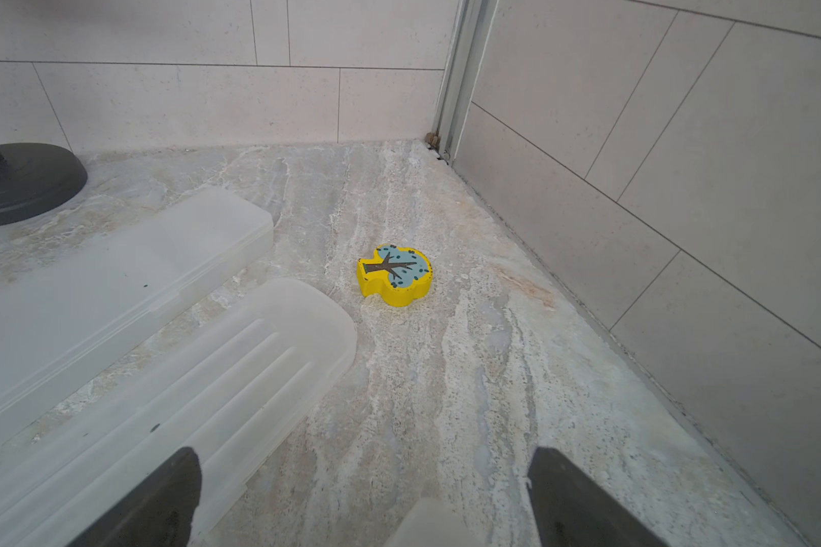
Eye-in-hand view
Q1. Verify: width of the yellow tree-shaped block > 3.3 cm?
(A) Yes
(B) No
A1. (A)

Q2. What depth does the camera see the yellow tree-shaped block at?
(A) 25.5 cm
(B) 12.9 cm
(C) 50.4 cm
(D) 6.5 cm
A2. (A)

